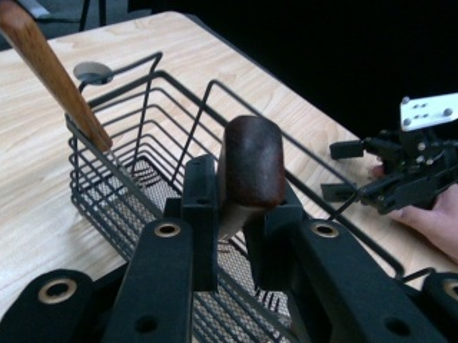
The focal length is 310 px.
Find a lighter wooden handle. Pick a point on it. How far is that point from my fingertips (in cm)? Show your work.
Where the fingertips would meet: pixel (225, 192), depth ≈ 11.4 cm
Lighter wooden handle: pixel (16, 25), depth ≈ 10.1 cm
Forward = object depth − fingertip depth = 10.1 − 11.4 = -1.3 cm
Right of the fingertips ≈ -7.0 cm
Down from the fingertips ≈ -5.6 cm
Straight-line distance = √(forward² + right² + down²) = √((-1.3)² + (-7.0)² + (-5.6)²) = 9.1 cm
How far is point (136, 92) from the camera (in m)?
0.40
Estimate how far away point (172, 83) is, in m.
0.22
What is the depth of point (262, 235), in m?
0.08
